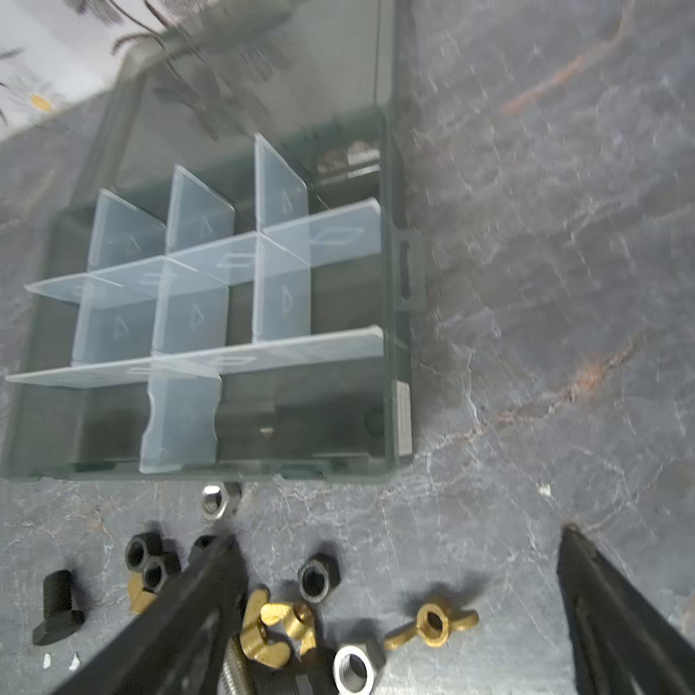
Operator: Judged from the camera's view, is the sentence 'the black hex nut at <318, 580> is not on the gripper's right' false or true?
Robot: true
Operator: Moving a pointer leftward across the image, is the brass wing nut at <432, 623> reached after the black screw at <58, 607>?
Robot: no
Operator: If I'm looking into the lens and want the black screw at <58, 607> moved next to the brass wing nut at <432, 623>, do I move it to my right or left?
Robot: left
